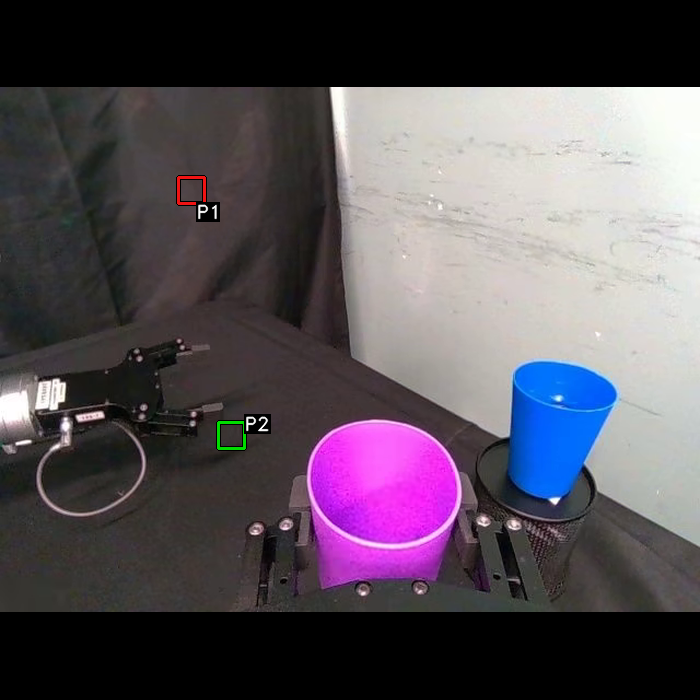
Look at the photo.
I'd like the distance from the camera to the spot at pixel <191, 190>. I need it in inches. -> 31.1
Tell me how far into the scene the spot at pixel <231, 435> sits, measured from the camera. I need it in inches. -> 20.1
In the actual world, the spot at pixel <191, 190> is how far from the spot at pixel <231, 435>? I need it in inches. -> 20.0
